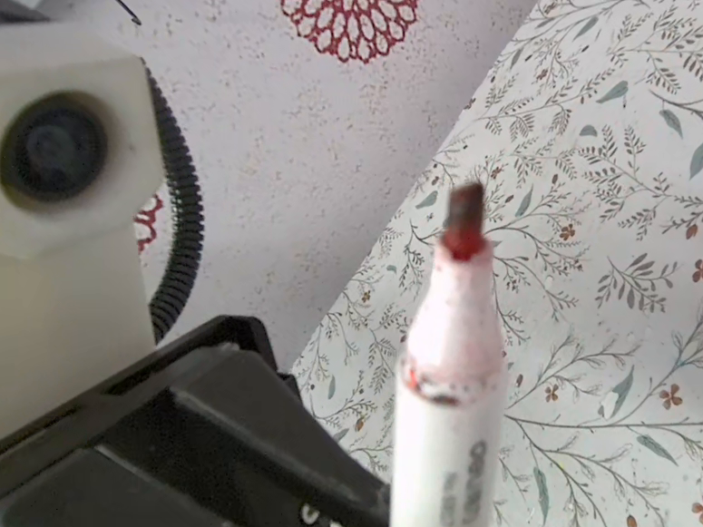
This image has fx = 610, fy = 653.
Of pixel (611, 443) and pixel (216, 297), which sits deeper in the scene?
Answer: Pixel (216, 297).
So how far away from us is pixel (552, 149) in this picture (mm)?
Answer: Approx. 519 millimetres.
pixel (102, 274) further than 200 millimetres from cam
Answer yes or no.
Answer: No.
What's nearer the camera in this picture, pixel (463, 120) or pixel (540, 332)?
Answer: Pixel (540, 332).
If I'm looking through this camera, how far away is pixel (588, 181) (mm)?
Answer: Approx. 458 millimetres.
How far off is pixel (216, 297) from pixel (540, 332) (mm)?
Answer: Approx. 418 millimetres.
